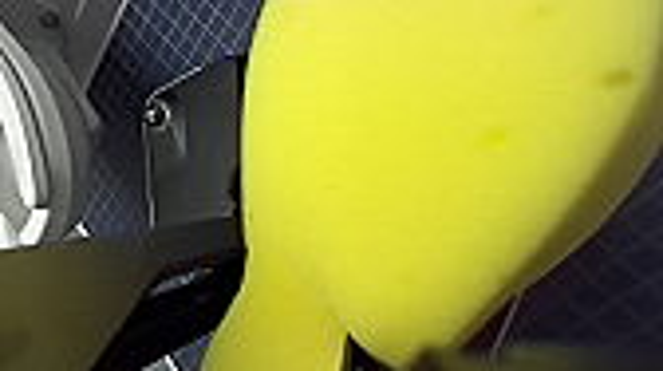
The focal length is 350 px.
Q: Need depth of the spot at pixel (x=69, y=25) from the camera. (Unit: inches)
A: 37.6 in
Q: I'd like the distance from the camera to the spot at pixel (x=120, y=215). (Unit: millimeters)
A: 1128 mm
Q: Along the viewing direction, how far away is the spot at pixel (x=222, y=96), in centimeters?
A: 53.9 cm
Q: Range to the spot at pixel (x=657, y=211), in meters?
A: 0.490 m
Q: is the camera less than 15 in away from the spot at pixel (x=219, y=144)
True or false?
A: False
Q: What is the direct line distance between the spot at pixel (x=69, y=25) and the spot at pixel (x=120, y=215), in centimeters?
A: 57.1 cm
